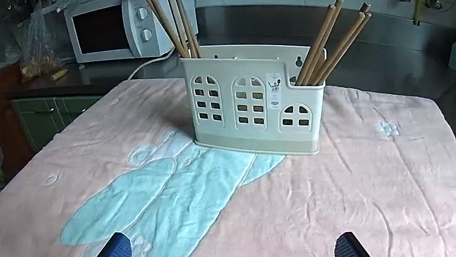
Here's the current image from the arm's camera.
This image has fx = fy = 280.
Pushing the dish rack near x=245, y=101 to the microwave near x=114, y=27 moves it, in depth from the camera, farther
In the photo, the microwave near x=114, y=27 appears, relative to the dish rack near x=245, y=101, more to the left.
The way the microwave near x=114, y=27 must go, vertically in the frame, to land at the dish rack near x=245, y=101 is down.
